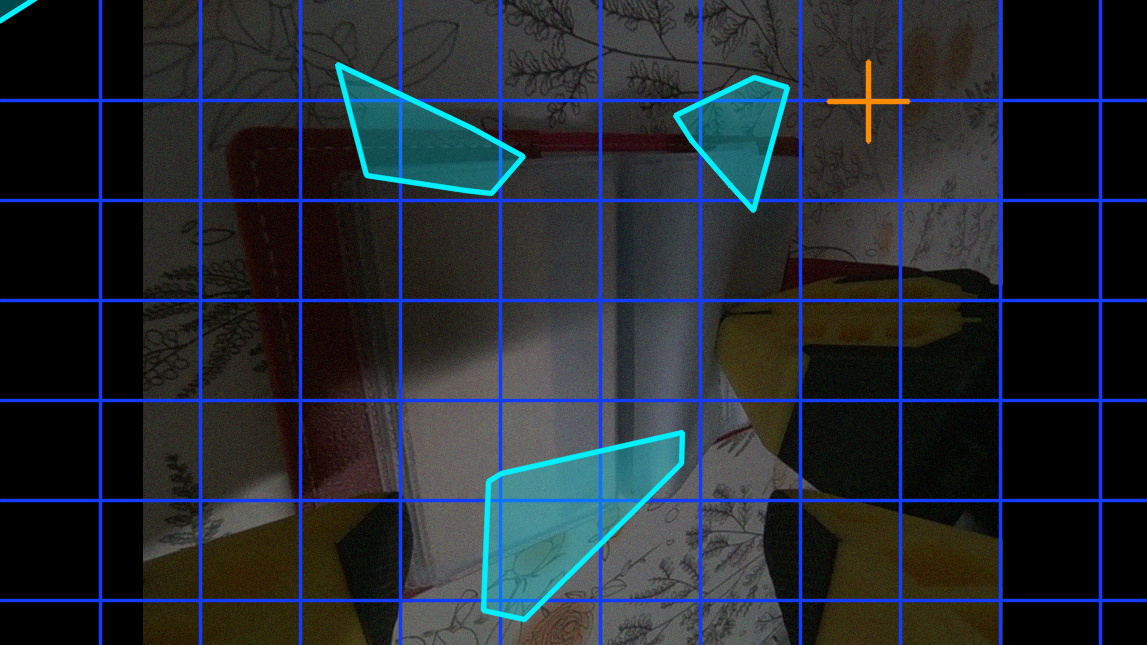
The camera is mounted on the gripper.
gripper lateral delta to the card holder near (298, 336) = left: 5.2 cm
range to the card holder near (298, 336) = 9.4 cm
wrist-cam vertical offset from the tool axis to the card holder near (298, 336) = up: 2.8 cm
